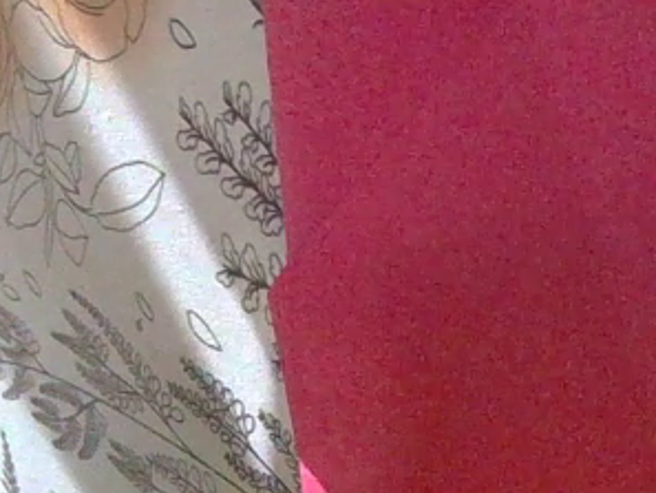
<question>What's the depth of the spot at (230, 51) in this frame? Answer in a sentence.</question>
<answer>The z-distance from the camera to the spot at (230, 51) is 9.1 cm.</answer>
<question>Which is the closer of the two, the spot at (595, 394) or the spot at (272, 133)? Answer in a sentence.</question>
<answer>Weighing the spot at (595, 394) against the spot at (272, 133) for camera distance, the nearer is the spot at (595, 394).</answer>
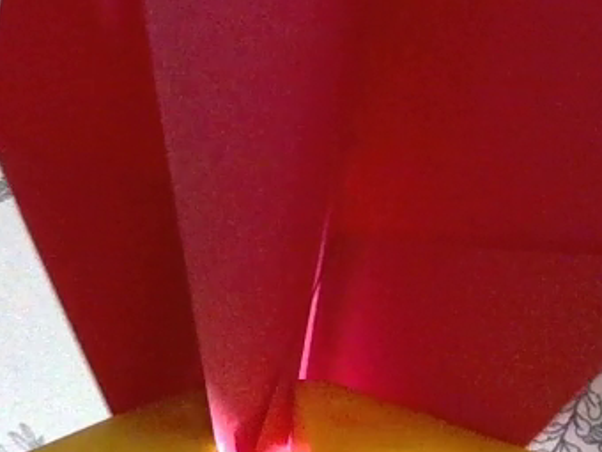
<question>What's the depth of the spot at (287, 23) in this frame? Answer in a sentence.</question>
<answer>The z-distance from the camera to the spot at (287, 23) is 7.5 cm.</answer>
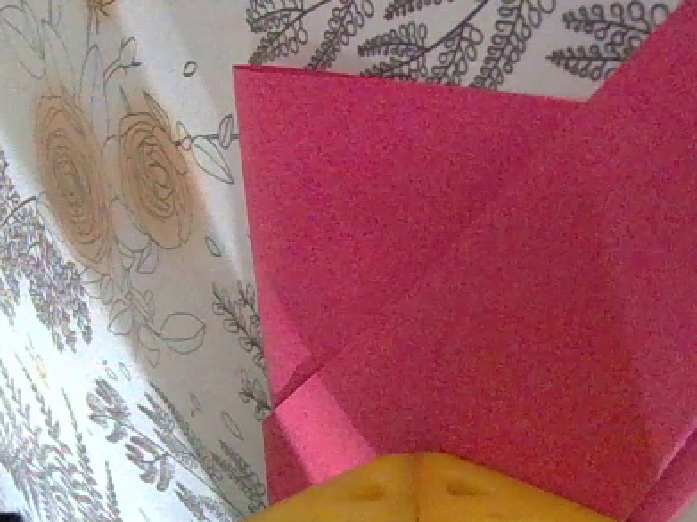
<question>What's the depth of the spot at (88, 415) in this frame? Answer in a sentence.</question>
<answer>The z-distance from the camera to the spot at (88, 415) is 20.7 cm.</answer>
